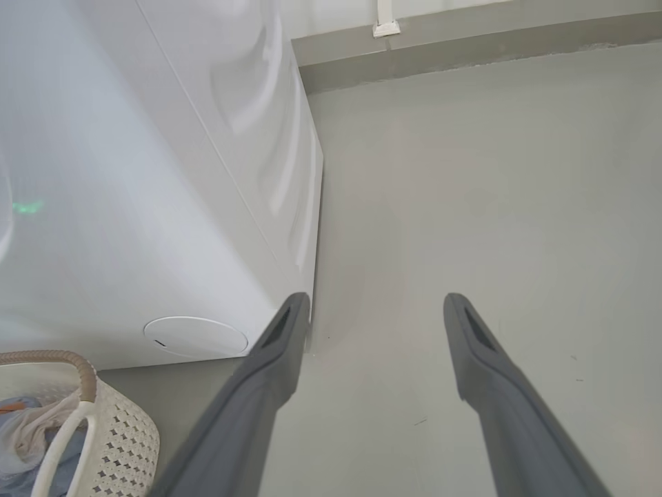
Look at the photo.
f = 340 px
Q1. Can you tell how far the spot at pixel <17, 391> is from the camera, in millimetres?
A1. 389

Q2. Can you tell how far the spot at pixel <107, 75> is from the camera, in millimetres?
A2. 163

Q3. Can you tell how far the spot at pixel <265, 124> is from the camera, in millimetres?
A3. 353

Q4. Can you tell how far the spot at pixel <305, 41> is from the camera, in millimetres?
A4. 901

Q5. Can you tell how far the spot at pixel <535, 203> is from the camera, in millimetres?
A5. 478

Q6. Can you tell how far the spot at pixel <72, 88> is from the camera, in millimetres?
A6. 168

